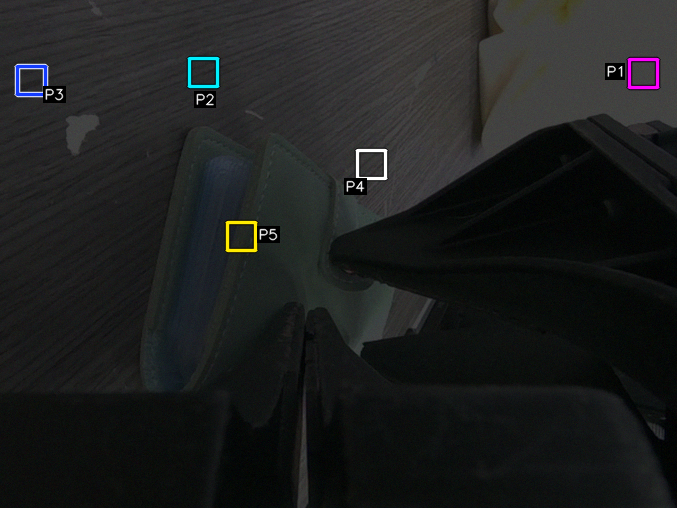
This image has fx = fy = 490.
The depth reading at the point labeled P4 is 24.8 centimeters.
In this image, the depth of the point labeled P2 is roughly 13.8 centimeters.
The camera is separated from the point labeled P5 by 12.2 centimeters.
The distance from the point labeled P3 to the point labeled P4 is 17.2 centimeters.
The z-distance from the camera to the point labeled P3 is 9.5 centimeters.
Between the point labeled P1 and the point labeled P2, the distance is 51.6 centimeters.
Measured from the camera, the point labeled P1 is 50.4 centimeters away.
